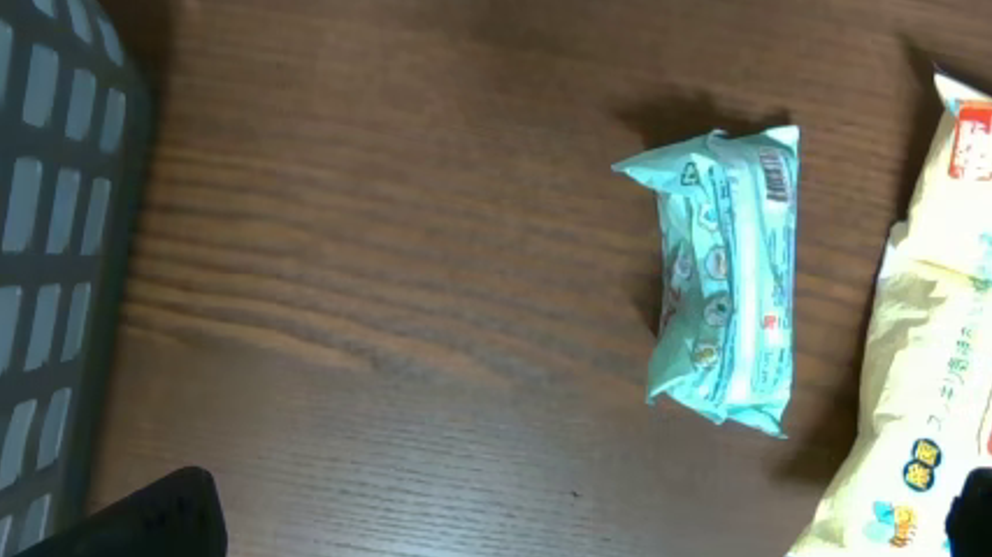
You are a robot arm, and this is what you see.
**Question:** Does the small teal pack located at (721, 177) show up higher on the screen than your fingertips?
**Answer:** yes

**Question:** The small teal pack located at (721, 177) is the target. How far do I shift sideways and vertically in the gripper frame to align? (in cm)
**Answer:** 5.3 to the right, 2.8 down

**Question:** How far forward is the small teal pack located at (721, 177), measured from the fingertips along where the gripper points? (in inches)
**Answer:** 7.6

